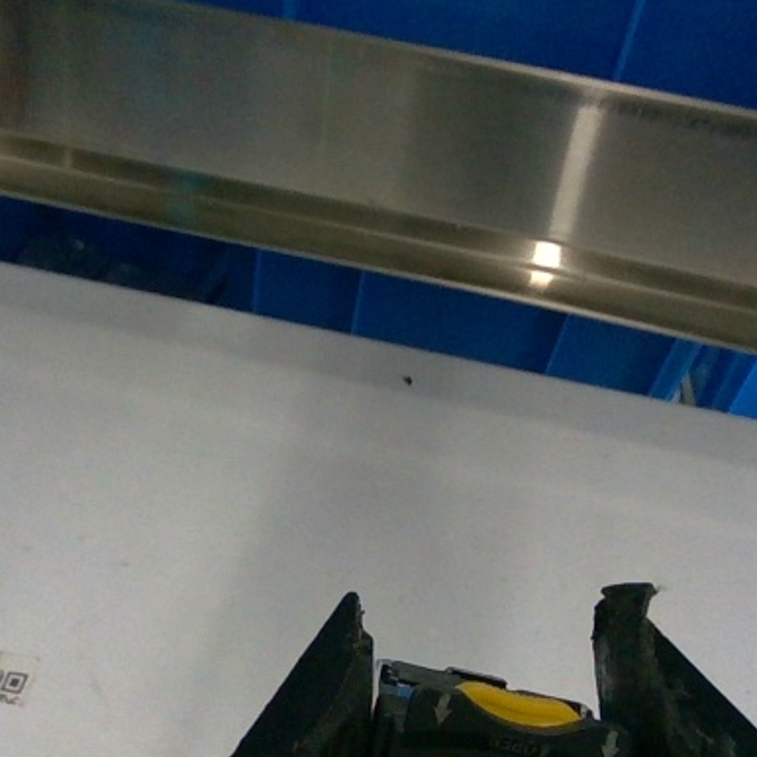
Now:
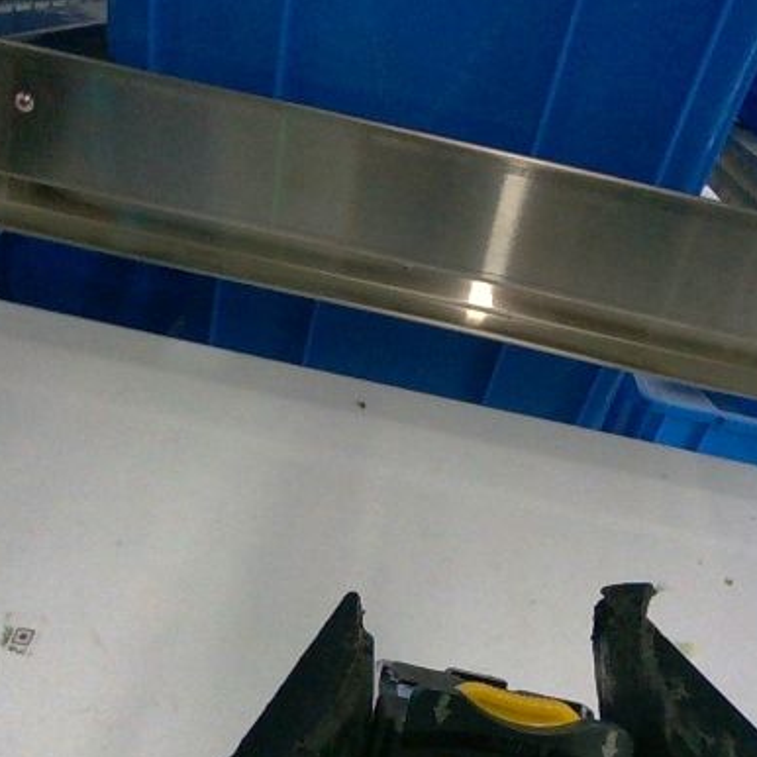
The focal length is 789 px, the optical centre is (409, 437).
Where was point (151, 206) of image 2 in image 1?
[147, 159]
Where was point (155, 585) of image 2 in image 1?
[164, 615]
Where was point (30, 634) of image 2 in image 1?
[22, 679]
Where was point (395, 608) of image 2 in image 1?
[440, 642]
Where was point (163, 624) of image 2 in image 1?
[172, 665]
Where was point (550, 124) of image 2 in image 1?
[642, 28]
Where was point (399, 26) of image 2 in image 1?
out of view
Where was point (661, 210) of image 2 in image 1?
out of view
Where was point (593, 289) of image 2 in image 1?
[691, 249]
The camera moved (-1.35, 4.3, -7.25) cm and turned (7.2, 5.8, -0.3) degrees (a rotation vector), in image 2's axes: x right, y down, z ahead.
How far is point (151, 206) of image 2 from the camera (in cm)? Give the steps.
Match in image 1: (147, 159)
Lens distortion: small
Corrected for the turn = (147, 159) rotated by (-7.2, -5.8, 0.3) degrees = (68, 256)
Shift in x = 68 - 151 = -83 px
Pixels from centre = 68 - 409 = -341 px
Depth = (focal length * move right - pixels from centre * move ahead) / shift = (789 * (-1.35) - (-341) * (-7.25)) / (-83) = (-1065.15 - 2472.25) / (-83) = -3537.4 / (-83) = 42.6 cm
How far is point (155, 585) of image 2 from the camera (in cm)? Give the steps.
Match in image 1: (164, 615)
Lens distortion: small
Corrected for the turn = (164, 615) rotated by (-7.2, -5.8, 0.3) degrees = (60, 731)
Shift in y = 731 - 585 = 146 px
Pixels from centre = 731 - 437 = 294 px
Depth = (focal length * move down - pixels from centre * move ahead) / shift = (789 * 4.3 - 294 * (-7.25)) / 146 = (3392.7 - (-2131.5)) / 146 = 5524.2 / 146 = 37.8 cm
